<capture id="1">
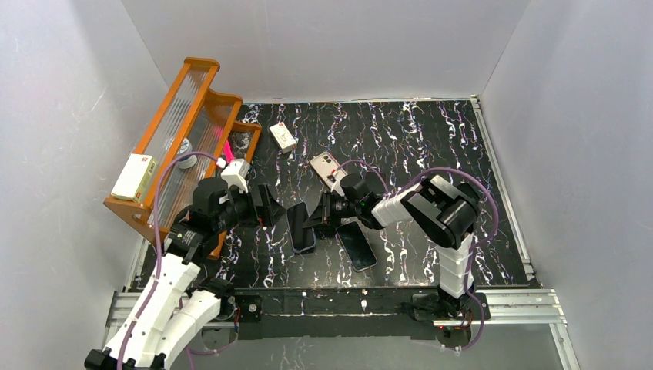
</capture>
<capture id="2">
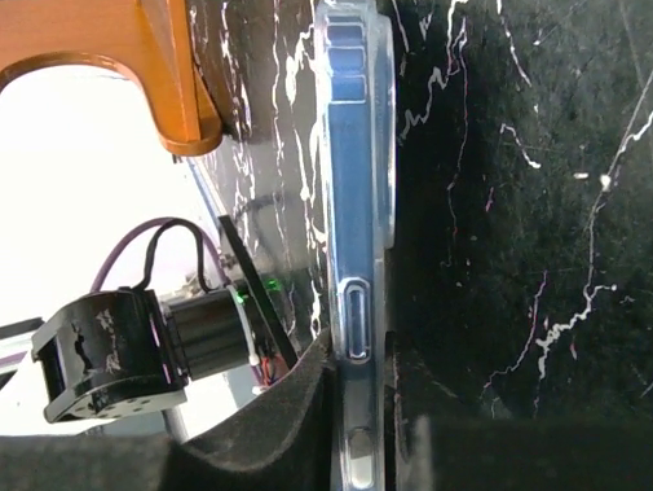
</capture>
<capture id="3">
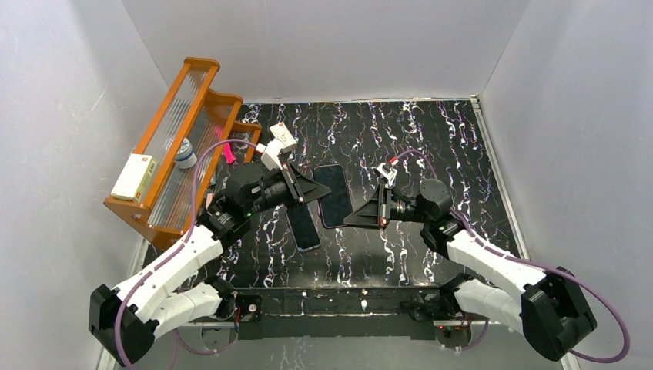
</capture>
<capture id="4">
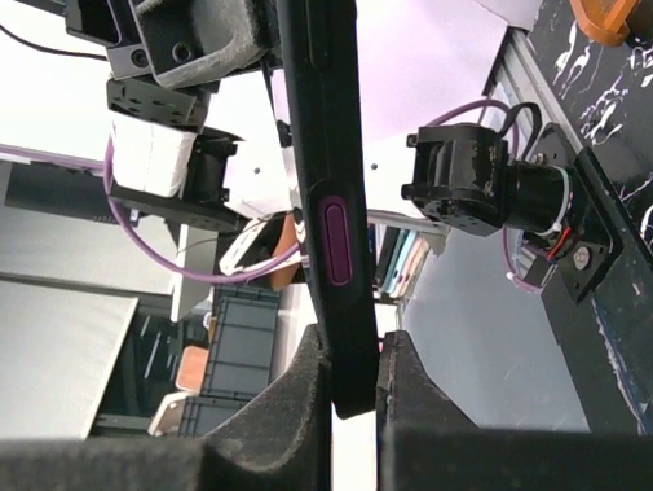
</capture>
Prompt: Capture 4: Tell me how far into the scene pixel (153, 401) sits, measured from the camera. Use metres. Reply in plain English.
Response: Its depth is about 2.925m.

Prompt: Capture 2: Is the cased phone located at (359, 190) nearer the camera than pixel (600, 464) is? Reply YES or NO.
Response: NO.

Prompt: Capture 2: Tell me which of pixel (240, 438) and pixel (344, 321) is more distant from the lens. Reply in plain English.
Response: The more distant is pixel (344, 321).

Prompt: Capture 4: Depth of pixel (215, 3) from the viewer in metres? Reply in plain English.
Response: It's roughly 0.155m from the lens.

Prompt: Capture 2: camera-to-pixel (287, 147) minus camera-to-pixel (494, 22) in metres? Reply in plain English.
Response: Around 0.152m deeper.

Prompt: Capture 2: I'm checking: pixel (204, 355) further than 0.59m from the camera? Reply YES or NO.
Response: NO.

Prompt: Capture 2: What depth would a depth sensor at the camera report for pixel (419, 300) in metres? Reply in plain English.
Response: The camera is 0.167m from pixel (419, 300).

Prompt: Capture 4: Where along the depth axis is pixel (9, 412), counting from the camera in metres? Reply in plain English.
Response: It's about 2.721m away.

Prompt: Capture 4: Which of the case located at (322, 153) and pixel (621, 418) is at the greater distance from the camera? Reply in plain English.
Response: My answer is pixel (621, 418).

